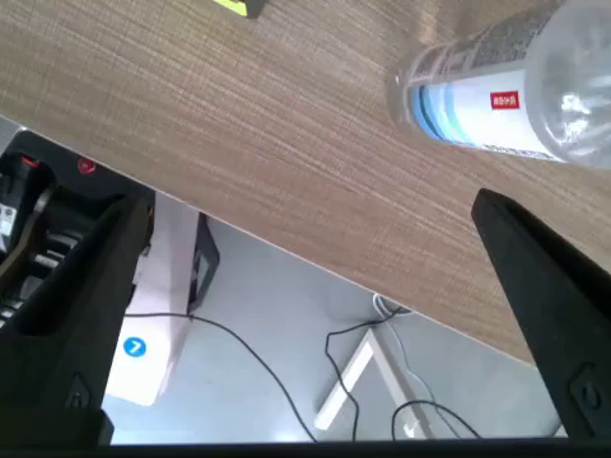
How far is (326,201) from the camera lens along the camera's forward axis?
0.936 feet

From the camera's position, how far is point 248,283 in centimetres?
108.0

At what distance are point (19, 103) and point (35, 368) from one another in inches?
9.76

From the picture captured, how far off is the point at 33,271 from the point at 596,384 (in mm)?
852

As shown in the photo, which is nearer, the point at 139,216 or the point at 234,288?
the point at 139,216

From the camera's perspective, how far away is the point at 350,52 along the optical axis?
26.2cm

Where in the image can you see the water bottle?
(531, 76)

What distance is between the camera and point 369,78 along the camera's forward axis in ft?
0.878

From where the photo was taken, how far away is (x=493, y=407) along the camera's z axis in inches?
49.64

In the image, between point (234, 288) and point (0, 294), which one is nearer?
point (0, 294)

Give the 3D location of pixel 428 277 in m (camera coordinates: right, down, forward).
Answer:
(0.089, 0.036, 0.310)

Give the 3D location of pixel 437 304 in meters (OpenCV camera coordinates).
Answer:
(0.098, 0.057, 0.317)

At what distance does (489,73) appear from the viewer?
0.521ft

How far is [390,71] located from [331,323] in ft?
3.063

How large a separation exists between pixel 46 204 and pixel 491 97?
876 millimetres

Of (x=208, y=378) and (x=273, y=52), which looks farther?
(x=208, y=378)

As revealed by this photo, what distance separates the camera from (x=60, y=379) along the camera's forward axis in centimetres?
6.9

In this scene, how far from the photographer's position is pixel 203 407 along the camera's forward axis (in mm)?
1149
